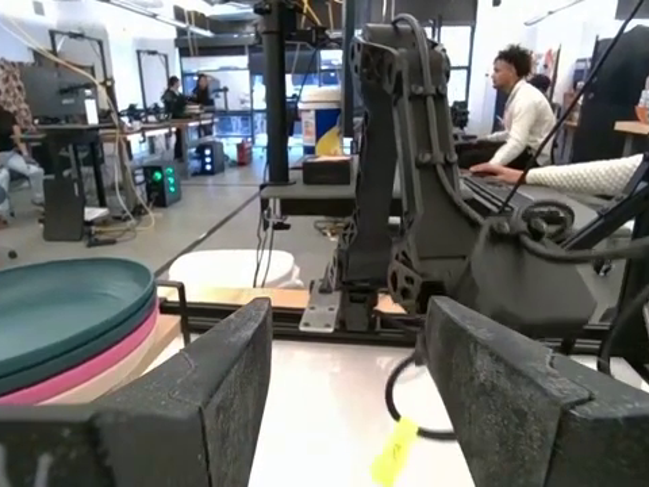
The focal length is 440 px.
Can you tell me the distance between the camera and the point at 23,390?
0.24 m

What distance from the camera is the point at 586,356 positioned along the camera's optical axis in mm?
585

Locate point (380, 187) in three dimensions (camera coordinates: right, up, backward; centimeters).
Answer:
(6.9, 6.9, -54.6)

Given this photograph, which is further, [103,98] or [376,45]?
[103,98]

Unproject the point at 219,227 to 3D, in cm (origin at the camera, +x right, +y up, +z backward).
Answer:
(-87.4, 12.8, -361.8)

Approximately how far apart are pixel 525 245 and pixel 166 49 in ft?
18.40

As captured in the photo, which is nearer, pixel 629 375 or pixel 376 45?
pixel 376 45

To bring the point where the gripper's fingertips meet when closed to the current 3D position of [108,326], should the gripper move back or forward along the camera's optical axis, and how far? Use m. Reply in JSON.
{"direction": "forward", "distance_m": 0.167}

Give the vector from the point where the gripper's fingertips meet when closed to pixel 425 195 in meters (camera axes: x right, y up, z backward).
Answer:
(0.074, 0.059, -0.245)

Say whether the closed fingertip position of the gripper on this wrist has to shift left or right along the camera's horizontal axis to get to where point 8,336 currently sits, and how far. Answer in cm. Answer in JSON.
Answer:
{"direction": "left", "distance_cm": 24.2}

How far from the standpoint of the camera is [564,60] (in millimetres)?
4679

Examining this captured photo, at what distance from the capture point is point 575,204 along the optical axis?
1.15m

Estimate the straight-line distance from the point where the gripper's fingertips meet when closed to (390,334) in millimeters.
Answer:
527

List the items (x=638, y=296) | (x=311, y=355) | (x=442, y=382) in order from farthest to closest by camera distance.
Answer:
(x=311, y=355)
(x=638, y=296)
(x=442, y=382)

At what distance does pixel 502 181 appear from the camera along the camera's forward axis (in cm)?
124.6

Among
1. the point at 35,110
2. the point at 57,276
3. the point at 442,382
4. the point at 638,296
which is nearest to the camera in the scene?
the point at 442,382

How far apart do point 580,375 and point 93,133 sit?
4064mm

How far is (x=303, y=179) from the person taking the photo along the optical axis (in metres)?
1.00

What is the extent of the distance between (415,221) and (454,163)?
0.216 feet

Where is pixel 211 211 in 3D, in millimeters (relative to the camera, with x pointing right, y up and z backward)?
(-1077, 301, -4139)

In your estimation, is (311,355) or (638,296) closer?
(638,296)

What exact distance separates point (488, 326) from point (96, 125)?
4062 millimetres

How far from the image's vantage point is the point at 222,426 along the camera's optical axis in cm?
6.8

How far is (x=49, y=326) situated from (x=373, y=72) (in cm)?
37.0

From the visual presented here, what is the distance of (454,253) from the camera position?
13.23 inches

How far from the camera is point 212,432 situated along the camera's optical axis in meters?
0.06

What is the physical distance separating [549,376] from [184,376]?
0.06 meters
